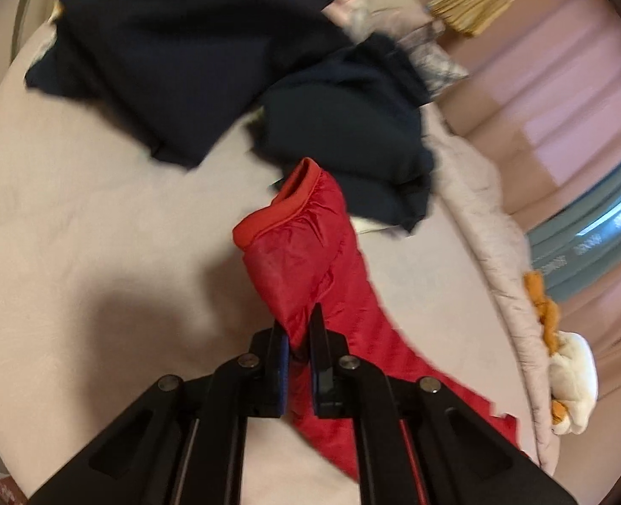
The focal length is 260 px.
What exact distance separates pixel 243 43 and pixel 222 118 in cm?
7.4

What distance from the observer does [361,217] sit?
11.38 inches

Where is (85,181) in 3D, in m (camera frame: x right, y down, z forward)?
(-0.179, -0.055, 0.144)

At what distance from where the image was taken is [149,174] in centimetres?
18.5

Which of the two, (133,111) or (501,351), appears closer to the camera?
(133,111)

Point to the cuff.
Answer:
(285, 206)

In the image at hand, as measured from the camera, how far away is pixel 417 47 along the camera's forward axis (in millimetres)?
472

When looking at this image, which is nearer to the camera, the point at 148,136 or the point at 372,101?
the point at 148,136

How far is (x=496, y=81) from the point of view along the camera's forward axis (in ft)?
2.772

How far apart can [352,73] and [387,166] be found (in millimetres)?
150

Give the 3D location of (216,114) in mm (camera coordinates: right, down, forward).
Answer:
(-80, -118, 191)

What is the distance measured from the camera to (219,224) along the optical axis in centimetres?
20.7

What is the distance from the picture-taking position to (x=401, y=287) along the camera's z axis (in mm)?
322

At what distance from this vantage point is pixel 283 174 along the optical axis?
27.9 cm

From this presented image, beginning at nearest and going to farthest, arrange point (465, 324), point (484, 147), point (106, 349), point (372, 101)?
point (106, 349) < point (372, 101) < point (465, 324) < point (484, 147)

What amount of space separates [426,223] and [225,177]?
0.395 meters

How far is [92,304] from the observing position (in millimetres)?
119

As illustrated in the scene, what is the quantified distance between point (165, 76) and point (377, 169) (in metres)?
0.225
